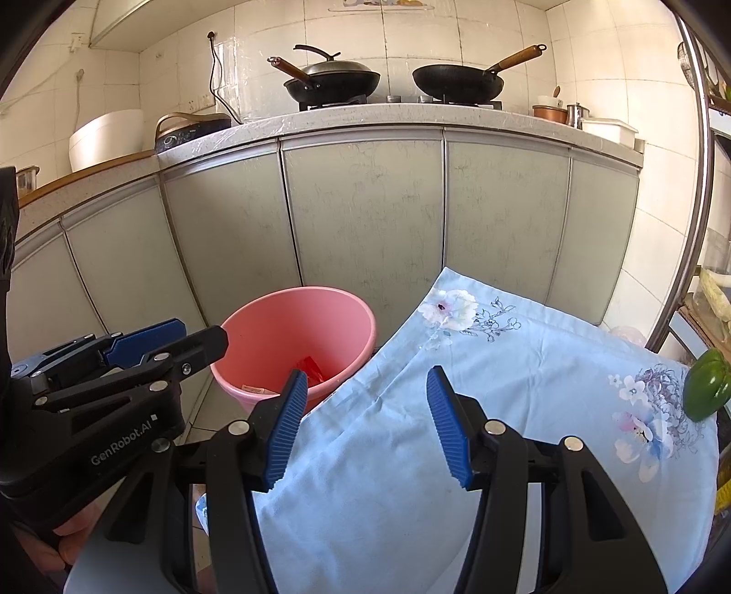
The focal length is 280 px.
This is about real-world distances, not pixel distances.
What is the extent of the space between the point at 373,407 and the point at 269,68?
134.3cm

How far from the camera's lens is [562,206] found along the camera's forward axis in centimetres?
64.2

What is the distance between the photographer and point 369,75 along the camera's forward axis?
2.212 feet

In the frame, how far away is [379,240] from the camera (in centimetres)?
71.5

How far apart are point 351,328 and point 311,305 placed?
7.7 cm

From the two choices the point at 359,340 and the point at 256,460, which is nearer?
the point at 256,460

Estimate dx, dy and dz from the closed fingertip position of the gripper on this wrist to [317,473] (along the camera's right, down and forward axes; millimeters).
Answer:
(-41, 105, 69)

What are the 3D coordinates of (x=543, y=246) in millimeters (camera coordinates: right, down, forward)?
(532, -165, 716)

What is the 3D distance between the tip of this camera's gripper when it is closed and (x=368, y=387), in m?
0.152

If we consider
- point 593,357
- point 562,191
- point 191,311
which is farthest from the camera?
point 191,311

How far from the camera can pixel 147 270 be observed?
57.3 centimetres

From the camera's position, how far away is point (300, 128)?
1.790 ft

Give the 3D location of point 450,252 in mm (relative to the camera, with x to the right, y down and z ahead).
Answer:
(227, -132, 734)

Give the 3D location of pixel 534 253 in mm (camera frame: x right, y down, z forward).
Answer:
(503, -145, 728)

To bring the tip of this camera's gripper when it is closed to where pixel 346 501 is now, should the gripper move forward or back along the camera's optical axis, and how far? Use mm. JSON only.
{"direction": "forward", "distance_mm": 49}

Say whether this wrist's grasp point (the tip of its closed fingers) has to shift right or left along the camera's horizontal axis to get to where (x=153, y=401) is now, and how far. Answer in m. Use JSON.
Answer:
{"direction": "left", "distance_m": 0.065}

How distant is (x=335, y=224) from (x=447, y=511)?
0.650 meters

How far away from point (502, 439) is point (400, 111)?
0.656m

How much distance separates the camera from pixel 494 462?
0.062 m

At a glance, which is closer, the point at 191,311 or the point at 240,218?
the point at 240,218

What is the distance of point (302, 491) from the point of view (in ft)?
0.605

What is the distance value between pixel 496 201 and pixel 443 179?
0.520 ft

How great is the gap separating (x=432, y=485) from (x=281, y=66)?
82.6 centimetres

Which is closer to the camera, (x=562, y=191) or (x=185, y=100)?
(x=562, y=191)

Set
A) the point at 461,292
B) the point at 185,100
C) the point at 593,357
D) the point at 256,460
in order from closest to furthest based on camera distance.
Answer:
1. the point at 256,460
2. the point at 593,357
3. the point at 461,292
4. the point at 185,100

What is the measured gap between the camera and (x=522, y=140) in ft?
1.819

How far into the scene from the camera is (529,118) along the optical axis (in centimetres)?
50.8
